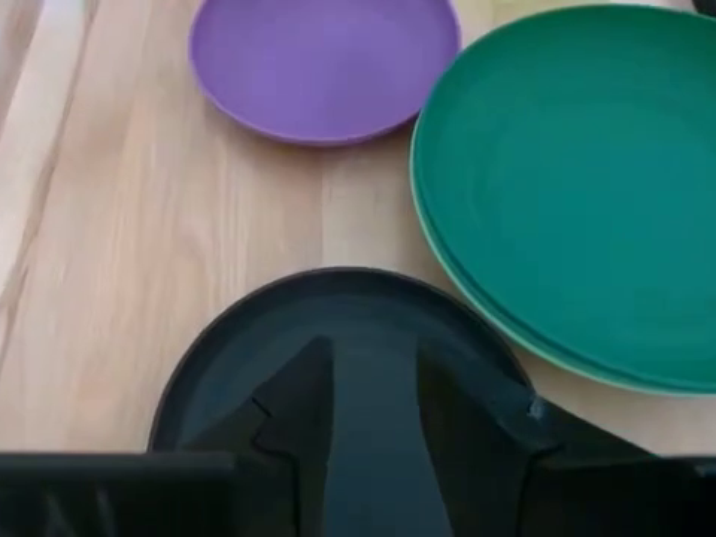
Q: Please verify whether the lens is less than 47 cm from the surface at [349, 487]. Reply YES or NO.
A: YES
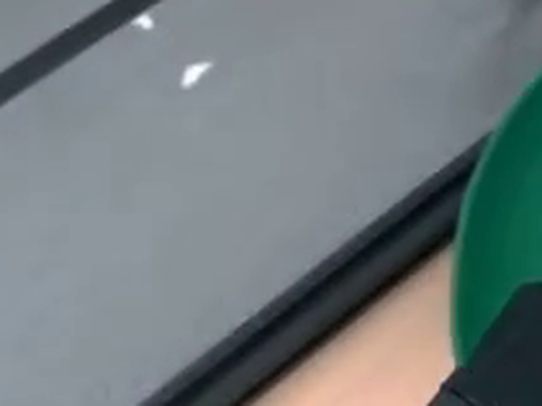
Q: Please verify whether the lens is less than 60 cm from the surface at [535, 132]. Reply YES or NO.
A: YES
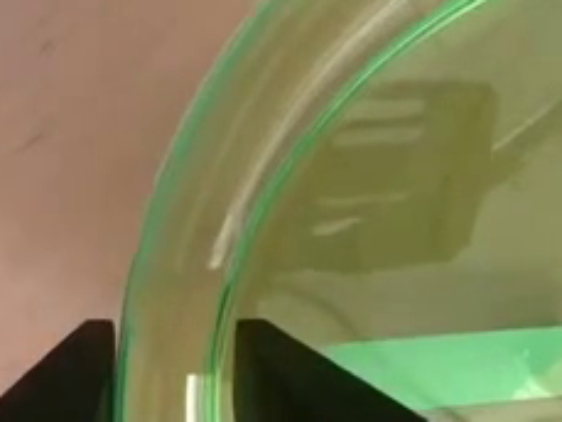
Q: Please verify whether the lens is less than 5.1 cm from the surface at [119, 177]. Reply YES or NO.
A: NO
